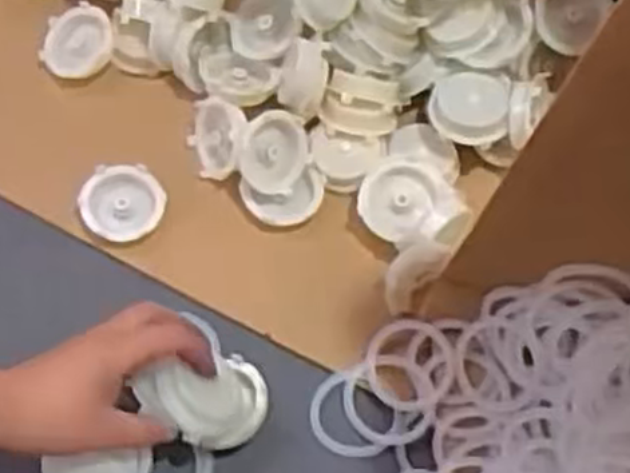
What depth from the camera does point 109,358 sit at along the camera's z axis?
534mm

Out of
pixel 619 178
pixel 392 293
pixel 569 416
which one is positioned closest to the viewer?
pixel 619 178

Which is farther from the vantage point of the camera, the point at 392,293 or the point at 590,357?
the point at 392,293

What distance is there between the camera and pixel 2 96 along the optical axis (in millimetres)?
715

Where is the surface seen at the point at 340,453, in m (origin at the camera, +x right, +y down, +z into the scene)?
(0.016, 0.140, 0.639)

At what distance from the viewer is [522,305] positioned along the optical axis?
622 mm

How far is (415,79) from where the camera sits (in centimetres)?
72.5

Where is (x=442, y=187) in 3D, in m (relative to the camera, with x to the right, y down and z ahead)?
(0.085, -0.033, 0.672)

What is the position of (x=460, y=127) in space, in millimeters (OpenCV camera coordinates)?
(100, -76, 684)

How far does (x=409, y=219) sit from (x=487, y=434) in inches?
5.80

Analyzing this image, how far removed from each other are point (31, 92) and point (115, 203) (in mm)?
122

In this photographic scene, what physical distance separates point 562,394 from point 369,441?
0.403 feet

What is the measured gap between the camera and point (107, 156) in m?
0.702

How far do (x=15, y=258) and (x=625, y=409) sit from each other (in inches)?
16.13

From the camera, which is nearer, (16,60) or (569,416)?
(569,416)

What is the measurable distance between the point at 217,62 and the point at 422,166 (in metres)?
0.174

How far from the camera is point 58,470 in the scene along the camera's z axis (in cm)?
56.8

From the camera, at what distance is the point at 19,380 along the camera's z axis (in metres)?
0.511

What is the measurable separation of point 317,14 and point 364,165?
0.369ft

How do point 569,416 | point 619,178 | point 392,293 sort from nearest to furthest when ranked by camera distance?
point 619,178 < point 569,416 < point 392,293

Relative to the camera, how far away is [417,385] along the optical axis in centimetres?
64.7

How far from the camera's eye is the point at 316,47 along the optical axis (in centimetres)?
69.5
